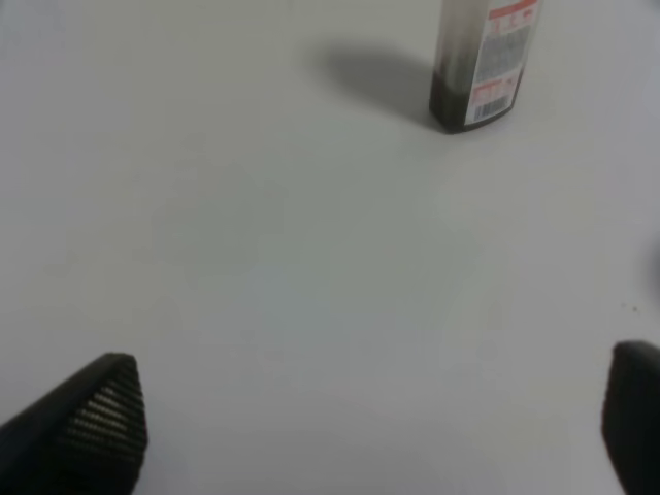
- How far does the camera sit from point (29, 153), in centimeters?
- 43.4 cm or so.
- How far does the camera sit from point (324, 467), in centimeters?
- 29.8 cm or so.
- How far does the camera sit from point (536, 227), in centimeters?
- 39.8 cm or so.
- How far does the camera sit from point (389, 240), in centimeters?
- 39.2 cm or so.
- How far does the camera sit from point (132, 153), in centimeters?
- 43.6 cm or so.
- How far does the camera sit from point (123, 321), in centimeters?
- 35.0 cm or so.
